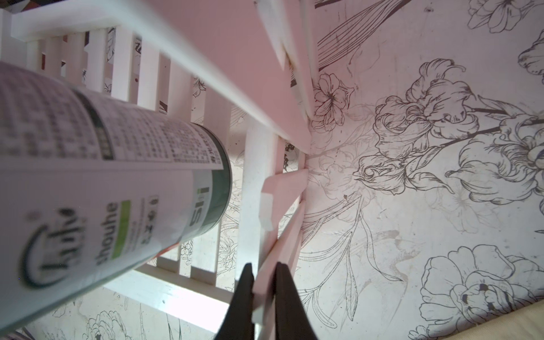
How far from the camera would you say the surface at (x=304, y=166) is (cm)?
23.6 centimetres, roughly.

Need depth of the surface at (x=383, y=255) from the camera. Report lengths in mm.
That's 212 millimetres.

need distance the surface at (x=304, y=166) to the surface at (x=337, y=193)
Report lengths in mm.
roughly 48 millimetres

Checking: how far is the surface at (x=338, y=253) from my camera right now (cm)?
Close to 22.7 centimetres.

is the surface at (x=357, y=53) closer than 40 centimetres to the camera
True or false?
true

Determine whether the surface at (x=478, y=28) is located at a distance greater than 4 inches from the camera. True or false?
true

